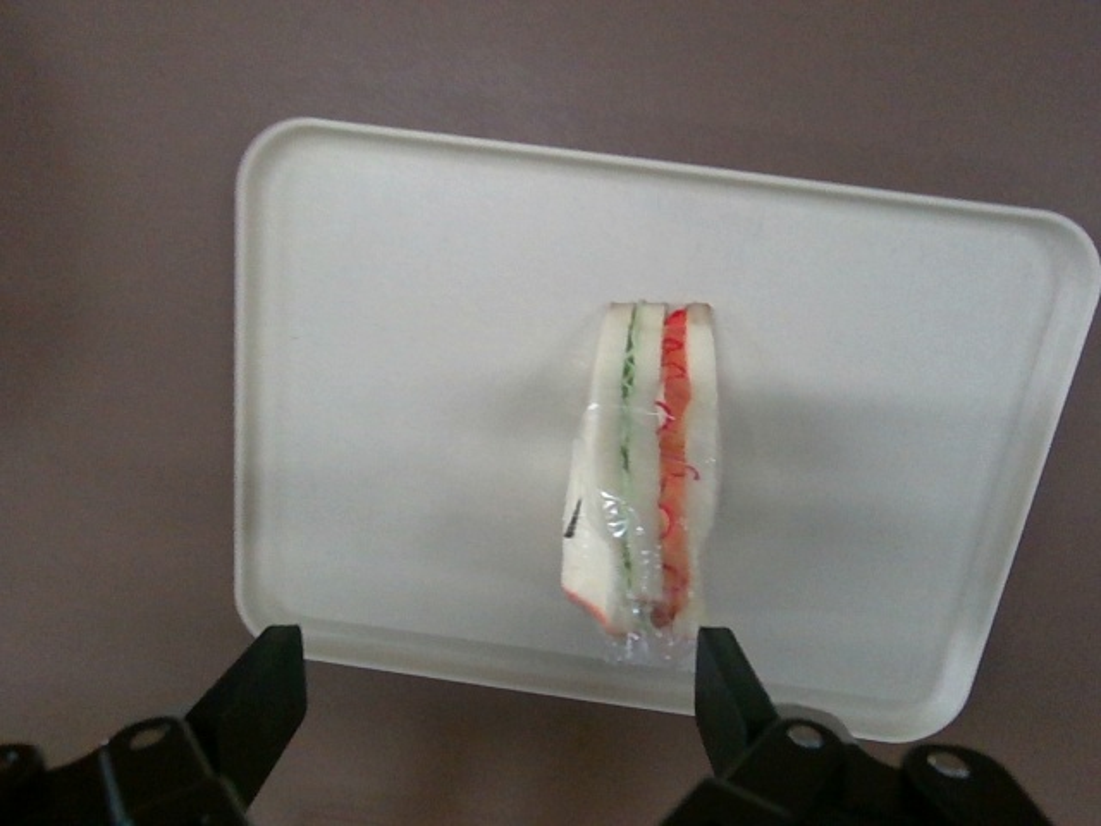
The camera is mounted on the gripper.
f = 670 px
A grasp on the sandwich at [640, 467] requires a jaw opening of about 5.9 cm.
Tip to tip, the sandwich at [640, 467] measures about 14.0 cm.
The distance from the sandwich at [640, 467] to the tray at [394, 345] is 13.2 cm.
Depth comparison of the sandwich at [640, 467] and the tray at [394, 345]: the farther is the tray.
